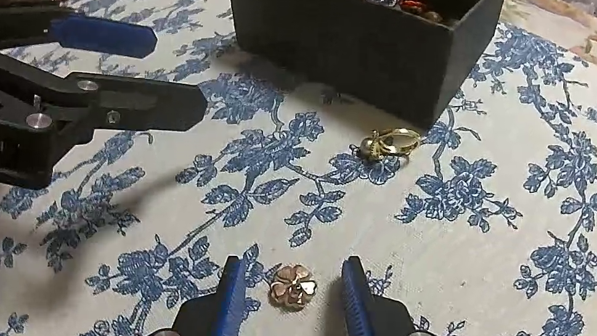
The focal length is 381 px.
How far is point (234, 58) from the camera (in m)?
0.220
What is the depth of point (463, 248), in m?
0.134
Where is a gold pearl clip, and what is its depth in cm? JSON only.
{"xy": [387, 144], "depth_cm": 17.0}
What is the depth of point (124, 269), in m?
0.135
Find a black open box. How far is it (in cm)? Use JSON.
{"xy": [357, 38], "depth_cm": 16.2}
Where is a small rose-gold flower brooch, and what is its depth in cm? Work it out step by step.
Position in the image: (293, 285)
Edge pixels: (279, 306), (305, 268)
Span in pixels = √((305 − 279)² + (306 − 268)²) = 46 px
Real span ≈ 1.6 cm
Depth = focal length × real span ÷ span in pixels = 381 × 1.6 ÷ 46 = 13.3 cm
